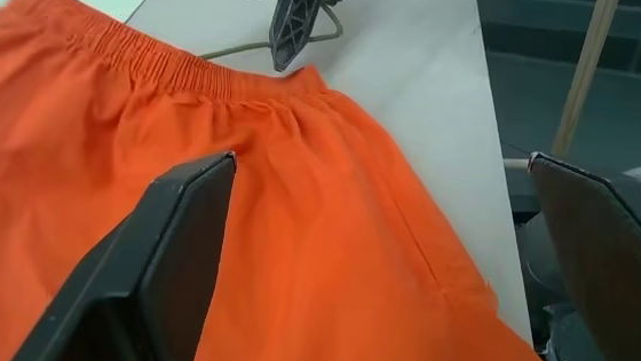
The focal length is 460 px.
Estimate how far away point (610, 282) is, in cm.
7.5
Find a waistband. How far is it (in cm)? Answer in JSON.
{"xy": [153, 61], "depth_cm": 33.8}
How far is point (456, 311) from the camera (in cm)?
22.8
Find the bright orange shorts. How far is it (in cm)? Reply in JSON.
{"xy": [353, 296], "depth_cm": 24.3}
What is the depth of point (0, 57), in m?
0.303
